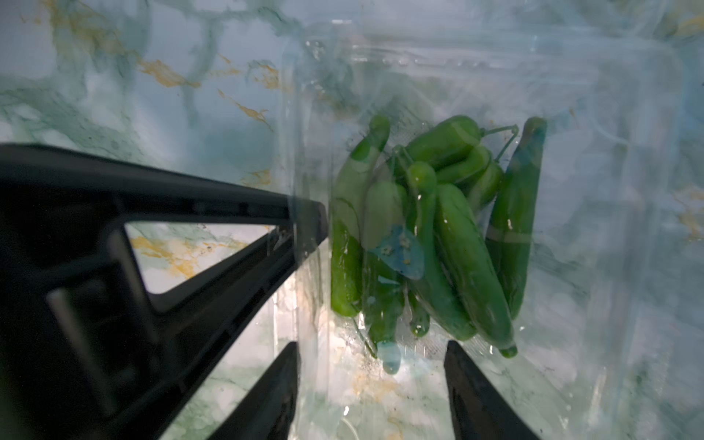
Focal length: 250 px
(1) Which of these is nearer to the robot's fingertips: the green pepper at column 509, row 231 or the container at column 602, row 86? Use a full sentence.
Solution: Of the green pepper at column 509, row 231 and the container at column 602, row 86, the one with less distance to the fingertips is the green pepper.
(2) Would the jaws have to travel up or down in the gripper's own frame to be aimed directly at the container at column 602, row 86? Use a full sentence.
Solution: In gripper coordinates, the vertical direction toward the container at column 602, row 86 is up.
